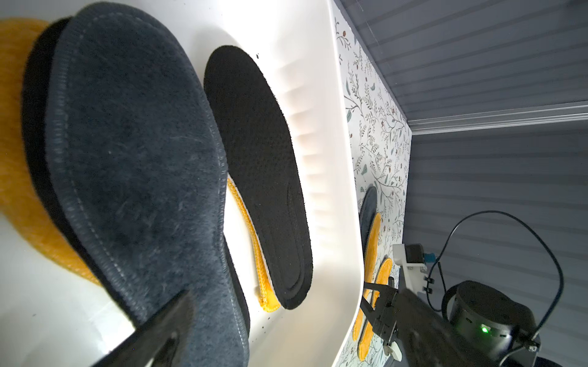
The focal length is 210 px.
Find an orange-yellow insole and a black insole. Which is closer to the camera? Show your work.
Orange-yellow insole: at (386, 265), depth ≈ 55.1 cm
Black insole: at (250, 119), depth ≈ 17.3 cm
Compare the depths: 17.3 < 55.1
Answer: black insole
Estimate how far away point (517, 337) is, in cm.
21.6
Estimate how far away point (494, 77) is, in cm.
47.4
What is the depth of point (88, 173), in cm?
9.7
